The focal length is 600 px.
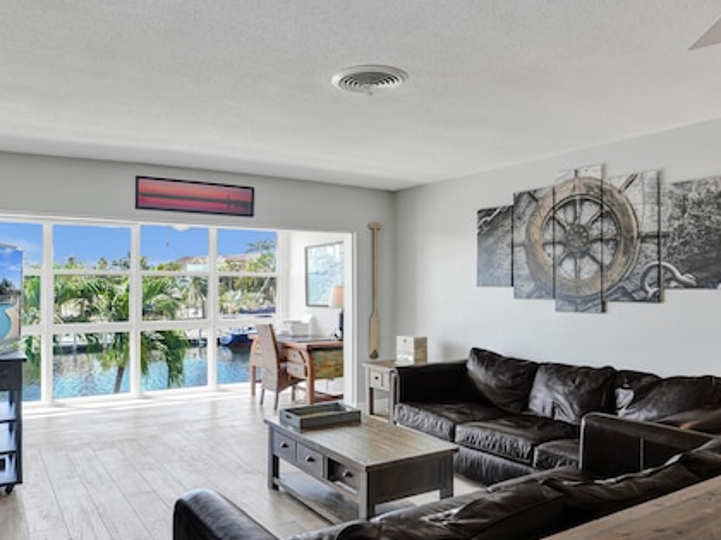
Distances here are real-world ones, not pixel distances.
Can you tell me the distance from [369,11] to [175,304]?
217 inches

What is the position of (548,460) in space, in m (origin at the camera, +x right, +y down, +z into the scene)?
(1.08, 1.11, 3.51)

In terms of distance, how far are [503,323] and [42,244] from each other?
4.92 m

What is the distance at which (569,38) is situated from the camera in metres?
2.63

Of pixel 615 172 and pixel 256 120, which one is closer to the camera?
pixel 256 120

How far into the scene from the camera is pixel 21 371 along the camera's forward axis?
11.9ft

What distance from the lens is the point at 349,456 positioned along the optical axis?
3101 millimetres

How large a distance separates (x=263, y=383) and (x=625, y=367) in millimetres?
3737

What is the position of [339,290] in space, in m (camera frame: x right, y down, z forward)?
(-0.26, 0.25, 6.91)

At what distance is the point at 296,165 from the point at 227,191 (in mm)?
723

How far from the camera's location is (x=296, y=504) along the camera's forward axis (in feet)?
11.4

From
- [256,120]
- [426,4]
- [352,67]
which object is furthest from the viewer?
[256,120]

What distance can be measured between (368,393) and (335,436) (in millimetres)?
2065

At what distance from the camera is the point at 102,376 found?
6718 mm

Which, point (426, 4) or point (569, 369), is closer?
point (426, 4)

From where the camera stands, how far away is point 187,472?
4033mm

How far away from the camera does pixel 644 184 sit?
4.27m

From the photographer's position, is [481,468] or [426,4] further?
[481,468]

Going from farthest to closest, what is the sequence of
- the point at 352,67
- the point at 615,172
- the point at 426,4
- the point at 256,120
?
the point at 615,172
the point at 256,120
the point at 352,67
the point at 426,4

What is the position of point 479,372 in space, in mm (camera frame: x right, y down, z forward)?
(955, 840, 4884)

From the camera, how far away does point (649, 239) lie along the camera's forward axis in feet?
13.9

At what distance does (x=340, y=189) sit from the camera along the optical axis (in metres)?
6.15

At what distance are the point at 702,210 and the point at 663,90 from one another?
3.29ft
